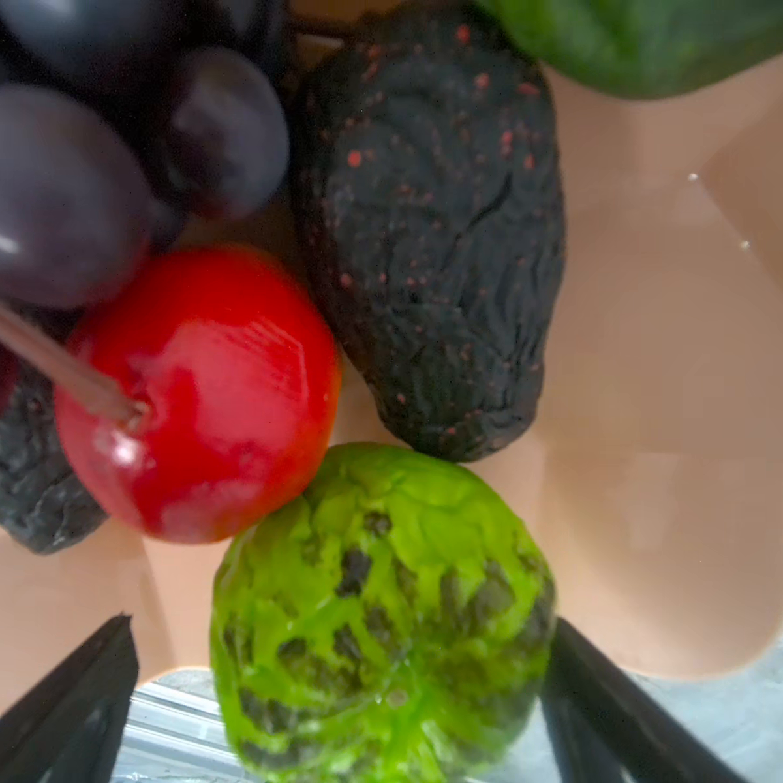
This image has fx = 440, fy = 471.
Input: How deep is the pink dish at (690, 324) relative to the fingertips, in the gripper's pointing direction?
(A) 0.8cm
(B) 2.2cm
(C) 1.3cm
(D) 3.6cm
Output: D
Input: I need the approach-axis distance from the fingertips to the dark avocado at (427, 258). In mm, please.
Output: 11mm
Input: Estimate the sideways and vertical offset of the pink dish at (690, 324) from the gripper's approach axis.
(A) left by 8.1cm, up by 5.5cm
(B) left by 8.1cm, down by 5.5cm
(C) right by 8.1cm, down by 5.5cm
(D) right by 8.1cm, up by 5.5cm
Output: D
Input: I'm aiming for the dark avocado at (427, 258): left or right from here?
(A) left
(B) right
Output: B
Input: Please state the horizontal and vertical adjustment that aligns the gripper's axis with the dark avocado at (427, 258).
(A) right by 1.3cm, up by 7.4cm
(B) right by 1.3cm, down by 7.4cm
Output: A
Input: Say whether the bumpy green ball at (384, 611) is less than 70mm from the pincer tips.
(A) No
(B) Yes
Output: B
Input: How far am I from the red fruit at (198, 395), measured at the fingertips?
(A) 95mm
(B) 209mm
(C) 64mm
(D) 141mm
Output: C
